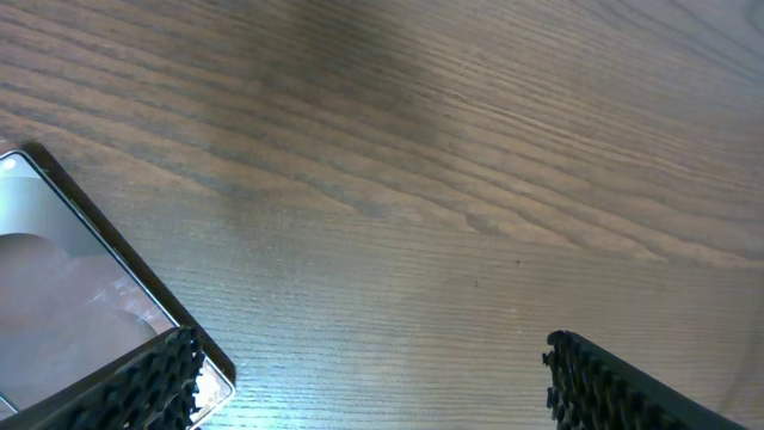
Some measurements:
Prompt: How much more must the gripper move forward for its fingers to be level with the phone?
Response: 80 mm ahead.

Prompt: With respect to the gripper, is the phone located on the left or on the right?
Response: Left, judging by the image.

